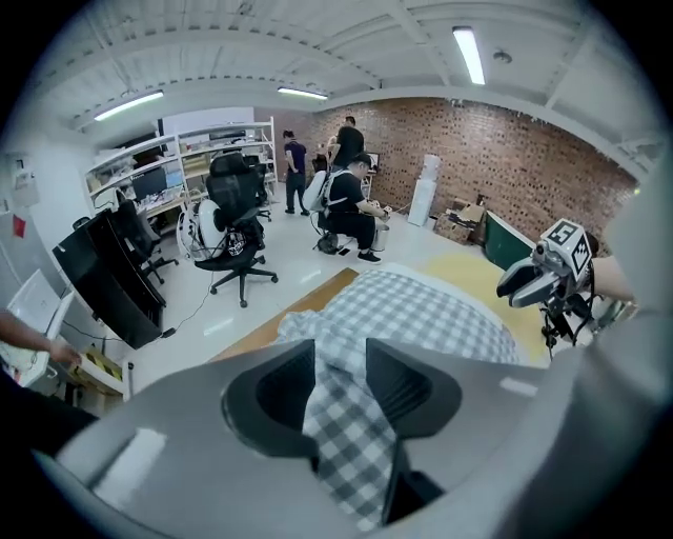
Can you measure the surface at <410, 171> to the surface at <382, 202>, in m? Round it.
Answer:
around 0.9 metres
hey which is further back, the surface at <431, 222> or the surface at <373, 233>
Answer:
the surface at <431, 222>
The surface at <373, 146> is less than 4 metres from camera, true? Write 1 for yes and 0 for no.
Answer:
1
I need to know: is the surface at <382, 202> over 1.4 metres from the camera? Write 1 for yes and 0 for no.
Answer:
1
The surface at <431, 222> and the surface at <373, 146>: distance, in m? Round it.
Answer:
around 2.0 metres
